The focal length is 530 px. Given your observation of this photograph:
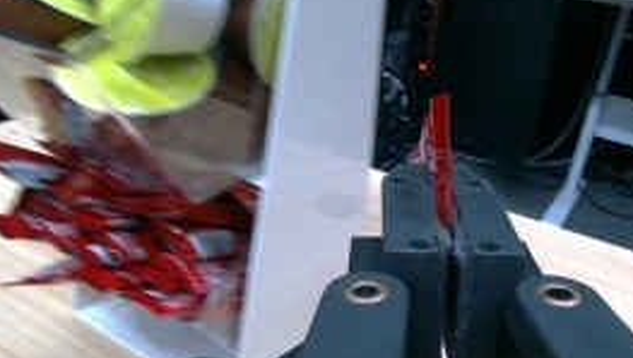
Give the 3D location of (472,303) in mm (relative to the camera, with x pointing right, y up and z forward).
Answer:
(24, -19, 78)

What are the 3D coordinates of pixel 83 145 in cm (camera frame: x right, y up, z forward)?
(-10.3, 1.5, 25.0)

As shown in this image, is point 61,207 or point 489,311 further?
point 61,207

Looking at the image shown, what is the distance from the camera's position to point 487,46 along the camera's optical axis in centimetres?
157.9

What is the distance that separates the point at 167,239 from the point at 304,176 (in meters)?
0.070

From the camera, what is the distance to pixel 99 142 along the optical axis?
0.231m

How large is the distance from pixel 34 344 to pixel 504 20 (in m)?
1.485

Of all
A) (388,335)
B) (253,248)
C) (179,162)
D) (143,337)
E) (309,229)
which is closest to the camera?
(388,335)

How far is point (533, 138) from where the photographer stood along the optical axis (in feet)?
5.572

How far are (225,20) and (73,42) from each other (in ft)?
0.183

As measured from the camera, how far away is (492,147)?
1.684m

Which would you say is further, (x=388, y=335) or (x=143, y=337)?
(x=143, y=337)

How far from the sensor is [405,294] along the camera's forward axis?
0.072m

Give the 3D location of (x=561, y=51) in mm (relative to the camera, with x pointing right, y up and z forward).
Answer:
(736, 384, 1492)

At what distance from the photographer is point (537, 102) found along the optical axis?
149.3 cm

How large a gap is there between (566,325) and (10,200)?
498 mm

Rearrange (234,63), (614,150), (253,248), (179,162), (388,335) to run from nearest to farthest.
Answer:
1. (388,335)
2. (179,162)
3. (234,63)
4. (253,248)
5. (614,150)

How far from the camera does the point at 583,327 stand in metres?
0.061

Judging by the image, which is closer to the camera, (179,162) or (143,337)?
(179,162)

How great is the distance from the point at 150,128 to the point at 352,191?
144 millimetres

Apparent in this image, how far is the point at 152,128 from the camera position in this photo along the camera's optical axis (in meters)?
0.197

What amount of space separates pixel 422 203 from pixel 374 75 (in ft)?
0.671

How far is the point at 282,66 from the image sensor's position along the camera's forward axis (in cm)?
22.9
